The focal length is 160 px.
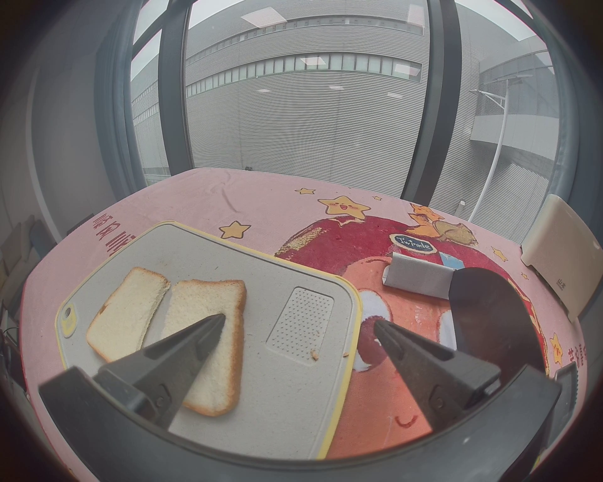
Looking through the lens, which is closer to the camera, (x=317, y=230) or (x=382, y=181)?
(x=317, y=230)

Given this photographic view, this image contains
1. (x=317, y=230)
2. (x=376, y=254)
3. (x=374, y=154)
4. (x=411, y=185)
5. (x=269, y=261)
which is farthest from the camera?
(x=374, y=154)

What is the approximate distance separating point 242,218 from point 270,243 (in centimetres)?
6.7

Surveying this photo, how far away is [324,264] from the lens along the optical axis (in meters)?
0.150

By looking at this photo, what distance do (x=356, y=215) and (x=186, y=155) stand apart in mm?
1343

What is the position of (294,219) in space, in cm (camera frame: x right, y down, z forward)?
(-0.9, -2.8, 21.3)

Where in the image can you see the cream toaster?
(562, 257)

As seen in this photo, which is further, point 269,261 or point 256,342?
point 269,261

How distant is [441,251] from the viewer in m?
0.177

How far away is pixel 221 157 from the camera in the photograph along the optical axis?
927 mm

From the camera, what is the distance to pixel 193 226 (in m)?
0.188

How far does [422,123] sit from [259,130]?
2.486 ft

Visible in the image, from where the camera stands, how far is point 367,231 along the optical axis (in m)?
0.201

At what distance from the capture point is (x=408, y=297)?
0.122 m

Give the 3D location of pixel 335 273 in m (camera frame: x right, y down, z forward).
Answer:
(0.031, 0.028, 0.142)

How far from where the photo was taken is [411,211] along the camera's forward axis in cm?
27.0

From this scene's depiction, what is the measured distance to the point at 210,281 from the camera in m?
0.110

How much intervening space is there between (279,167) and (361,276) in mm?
827

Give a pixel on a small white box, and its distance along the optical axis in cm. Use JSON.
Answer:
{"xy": [419, 275], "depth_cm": 11.9}
